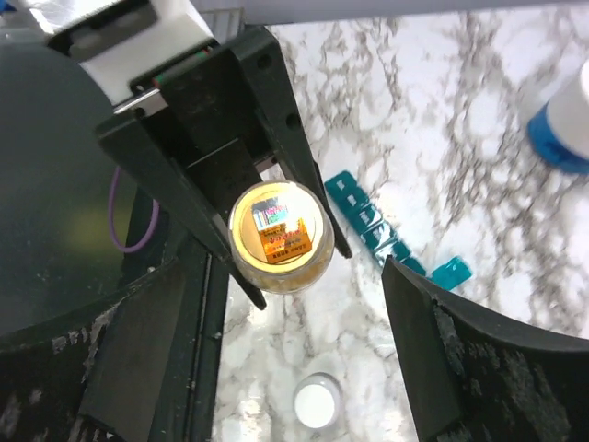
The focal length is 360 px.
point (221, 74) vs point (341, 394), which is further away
Point (341, 394).
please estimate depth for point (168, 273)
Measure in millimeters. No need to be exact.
Approx. 133 mm.
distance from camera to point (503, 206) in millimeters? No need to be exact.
Approx. 466 mm.
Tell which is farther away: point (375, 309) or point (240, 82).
Point (375, 309).
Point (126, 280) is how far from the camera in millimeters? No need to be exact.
Approx. 503 mm.
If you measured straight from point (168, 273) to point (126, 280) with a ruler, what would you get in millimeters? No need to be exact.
Approx. 421 mm.
